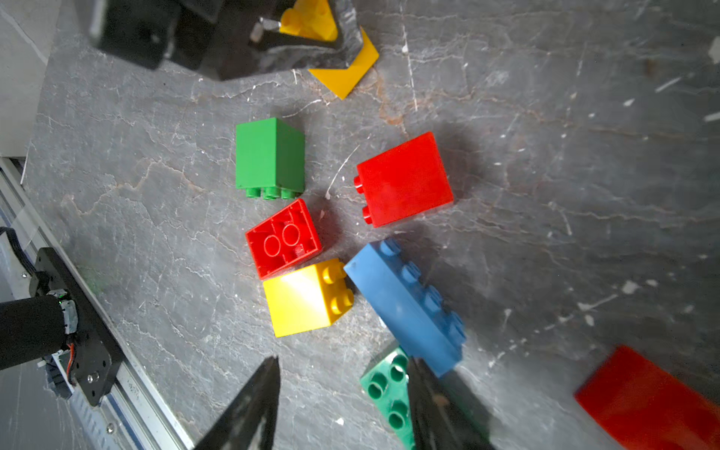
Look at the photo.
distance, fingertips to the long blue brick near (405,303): 39 mm
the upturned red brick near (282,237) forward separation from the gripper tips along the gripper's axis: 78 mm
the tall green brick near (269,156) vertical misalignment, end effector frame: up 55 mm
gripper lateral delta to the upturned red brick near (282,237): left 43 mm
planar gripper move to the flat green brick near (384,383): right 19 mm; down 41 mm
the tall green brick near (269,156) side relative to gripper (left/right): left
